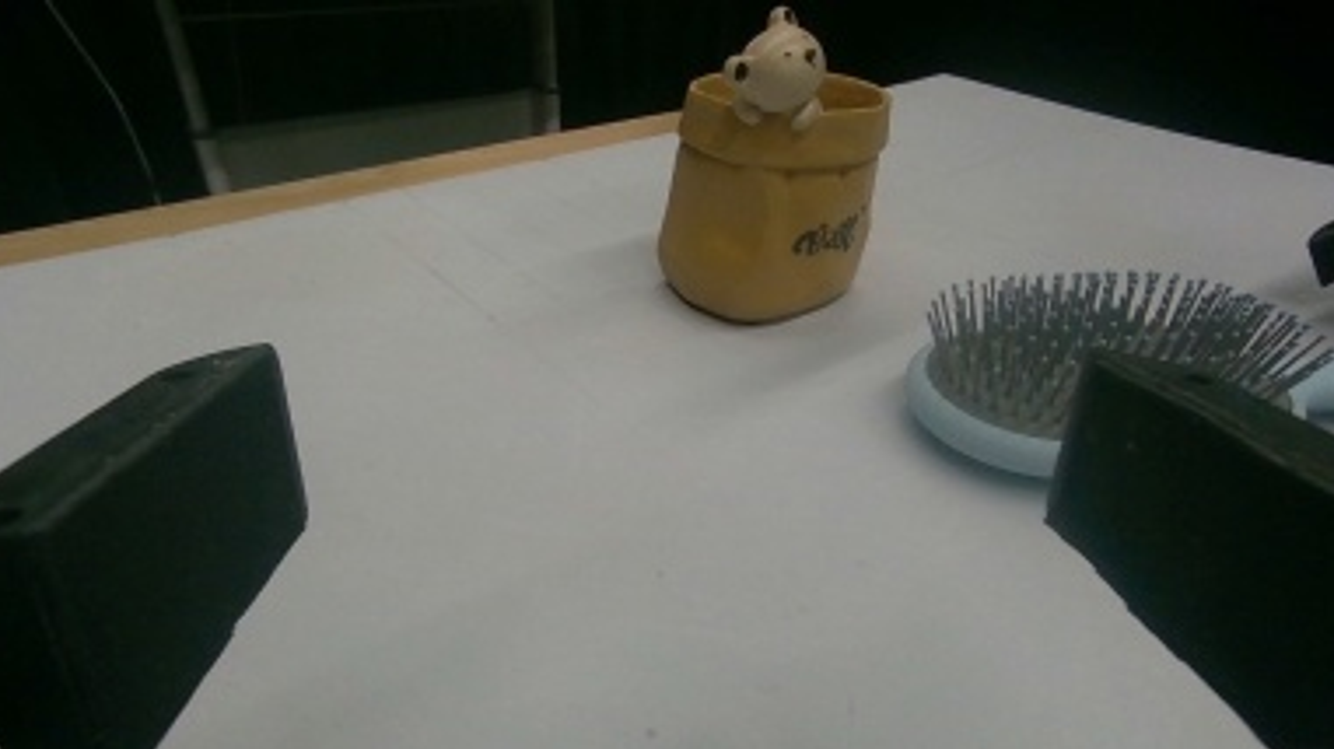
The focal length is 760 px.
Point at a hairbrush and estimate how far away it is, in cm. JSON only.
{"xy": [1038, 320], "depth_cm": 23.4}
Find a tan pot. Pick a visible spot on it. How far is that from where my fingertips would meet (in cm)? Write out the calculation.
Where the fingertips would meet: at (672, 389), depth ≈ 10.8 cm
Tan pot: at (765, 236), depth ≈ 27.1 cm
Ahead = object depth - fingertip depth = 27.1 - 10.8 = 16.3 cm
Right of the fingertips ≈ 4.0 cm
Down from the fingertips ≈ -6.2 cm
Total distance = √(ahead² + right² + down²) = √(16.3² + 4.0² + (-6.2)²) = 17.9 cm
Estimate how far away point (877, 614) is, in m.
0.181
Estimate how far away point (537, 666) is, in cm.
16.7
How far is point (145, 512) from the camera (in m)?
0.064
